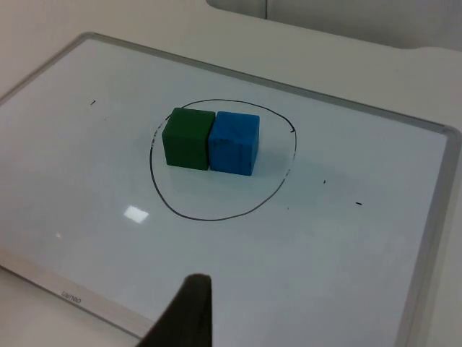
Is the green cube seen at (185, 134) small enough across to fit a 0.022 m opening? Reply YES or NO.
NO
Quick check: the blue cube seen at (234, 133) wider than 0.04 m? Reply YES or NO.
YES
